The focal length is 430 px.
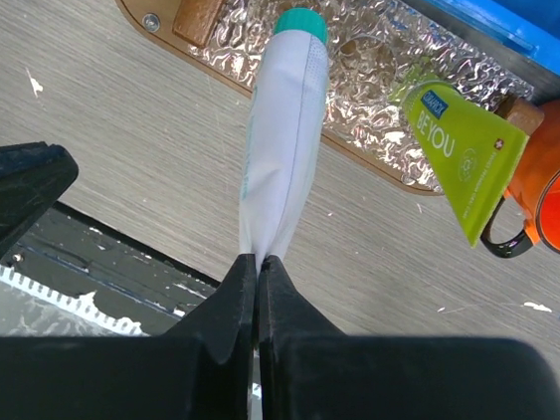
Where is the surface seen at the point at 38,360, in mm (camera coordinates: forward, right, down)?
(33, -19, 12)

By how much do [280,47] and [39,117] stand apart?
0.27m

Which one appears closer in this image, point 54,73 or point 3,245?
point 3,245

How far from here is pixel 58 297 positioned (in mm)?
464

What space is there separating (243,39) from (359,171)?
0.17m

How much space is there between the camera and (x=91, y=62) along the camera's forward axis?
1.082ft

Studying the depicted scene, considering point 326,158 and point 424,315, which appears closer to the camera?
point 326,158

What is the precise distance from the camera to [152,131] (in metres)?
0.36

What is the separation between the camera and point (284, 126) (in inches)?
6.45

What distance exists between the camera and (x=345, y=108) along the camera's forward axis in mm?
244

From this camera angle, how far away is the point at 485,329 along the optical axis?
450mm

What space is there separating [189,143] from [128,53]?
0.275ft

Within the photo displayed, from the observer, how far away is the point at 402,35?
22.5 centimetres

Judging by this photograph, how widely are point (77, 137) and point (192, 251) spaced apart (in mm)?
148

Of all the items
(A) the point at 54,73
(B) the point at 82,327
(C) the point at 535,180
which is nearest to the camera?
(C) the point at 535,180

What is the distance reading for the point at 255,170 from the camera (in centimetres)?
15.7

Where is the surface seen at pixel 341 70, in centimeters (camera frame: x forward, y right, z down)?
(23.4, 3.3, -7.6)

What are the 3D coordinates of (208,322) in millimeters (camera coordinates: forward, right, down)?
(84, -14, 22)

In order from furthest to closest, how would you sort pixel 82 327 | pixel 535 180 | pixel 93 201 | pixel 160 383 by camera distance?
pixel 82 327, pixel 93 201, pixel 535 180, pixel 160 383

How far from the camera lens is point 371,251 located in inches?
16.02

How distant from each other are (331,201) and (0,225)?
307mm

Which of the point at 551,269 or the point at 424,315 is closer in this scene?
the point at 551,269

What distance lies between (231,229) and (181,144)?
0.09m
